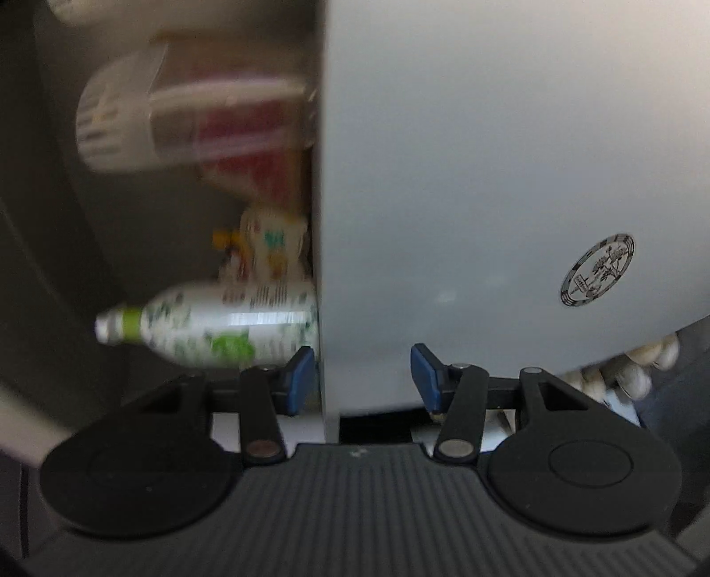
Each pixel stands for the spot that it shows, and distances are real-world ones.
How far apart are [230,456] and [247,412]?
1.9 centimetres

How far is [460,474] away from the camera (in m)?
0.053

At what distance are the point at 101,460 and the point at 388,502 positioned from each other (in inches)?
2.29

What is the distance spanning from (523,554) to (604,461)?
0.094 ft

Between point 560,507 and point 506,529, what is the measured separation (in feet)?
0.036

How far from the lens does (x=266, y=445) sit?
62 millimetres

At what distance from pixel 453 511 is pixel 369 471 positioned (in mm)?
18

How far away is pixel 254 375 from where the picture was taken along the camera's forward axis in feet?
0.316

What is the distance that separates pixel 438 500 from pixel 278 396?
0.202ft

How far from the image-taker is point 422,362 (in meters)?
0.122

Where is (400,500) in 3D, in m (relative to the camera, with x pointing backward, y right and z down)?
(-0.047, 0.006, 0.033)

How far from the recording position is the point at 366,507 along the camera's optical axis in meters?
0.046

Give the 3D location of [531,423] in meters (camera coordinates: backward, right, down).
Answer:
(-0.065, 0.039, 0.029)

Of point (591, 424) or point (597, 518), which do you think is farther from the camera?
point (591, 424)

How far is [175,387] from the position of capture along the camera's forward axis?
0.084 metres

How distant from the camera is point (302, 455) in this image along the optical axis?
0.059 meters

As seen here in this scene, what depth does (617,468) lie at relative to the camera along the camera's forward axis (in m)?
0.044

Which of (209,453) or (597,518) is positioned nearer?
(597,518)

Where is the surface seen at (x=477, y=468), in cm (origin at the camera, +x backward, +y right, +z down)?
(-5.7, 2.3, 3.4)

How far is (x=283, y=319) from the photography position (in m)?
0.261
